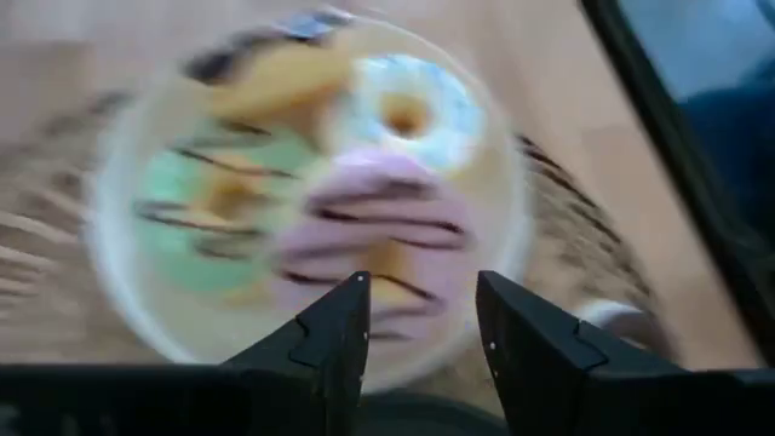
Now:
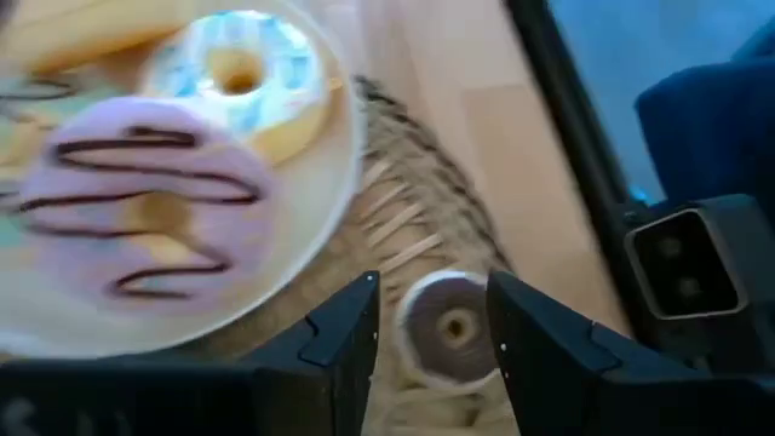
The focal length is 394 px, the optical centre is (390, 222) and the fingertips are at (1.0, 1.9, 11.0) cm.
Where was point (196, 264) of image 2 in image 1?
[412, 307]
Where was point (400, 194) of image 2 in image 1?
[543, 228]
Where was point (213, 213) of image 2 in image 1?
[431, 258]
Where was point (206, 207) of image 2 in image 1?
[425, 253]
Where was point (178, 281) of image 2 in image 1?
[401, 324]
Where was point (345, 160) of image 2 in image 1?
[511, 200]
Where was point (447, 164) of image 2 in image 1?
[583, 199]
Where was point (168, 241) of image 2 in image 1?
[390, 285]
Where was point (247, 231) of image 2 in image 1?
[456, 274]
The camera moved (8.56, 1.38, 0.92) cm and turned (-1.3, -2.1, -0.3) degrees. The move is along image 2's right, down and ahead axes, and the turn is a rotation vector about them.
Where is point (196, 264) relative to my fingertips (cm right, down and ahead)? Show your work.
Match in image 1: (412, 307)
Lens distortion: small
Without the rotation = (412, 307) rotated by (1.3, 2.1, 0.3) degrees = (426, 298)
Shift in x = 426 - 196 = 230 px
Pixels from centre = 426 - 390 = 36 px
Depth = (focal length · move right - pixels from centre · move ahead) / shift = (394 · 8.56 - 36 · 0.92) / 230 = (3372.64 - 33.12) / 230 = 3339.52 / 230 = 14.5 cm
Right of the camera = (x - centre x) · depth / focal length = (196 - 390) · 14.5 / 394 = -7.1 cm
Down from the camera = (y - centre y) · depth / focal length = (264 - 222) · 14.5 / 394 = 1.5 cm
From the fingertips = (right, down, depth) - fingertips = (-7.1, 1.5, 14.5) - (1.0, 1.9, 11.0) = (-8.1, -0.4, 3.5) cm
Between the fingers? no
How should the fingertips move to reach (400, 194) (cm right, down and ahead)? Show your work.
Match in image 1: (543, 228)
Lens distortion: small
Without the rotation = (543, 228) rotated by (1.3, 2.1, 0.3) degrees = (560, 220)
Shift in x = 560 - 400 = 160 px
Pixels from centre = 560 - 390 = 170 px
Depth = (focal length · move right - pixels from centre · move ahead) / shift = (394 · 8.56 - 170 · 0.92) / 160 = (3372.64 - 156.4) / 160 = 3216.24 / 160 = 20.1 cm
Right of the camera = (x - centre x) · depth / focal length = (400 - 390) · 20.1 / 394 = 0.5 cm
Down from the camera = (y - centre y) · depth / focal length = (194 - 222) · 20.1 / 394 = -1.4 cm
From the fingertips = (right, down, depth) - fingertips = (0.5, -1.4, 20.1) - (1.0, 1.9, 11.0) = (-0.5, -3.3, 9.1) cm
Between the fingers? no
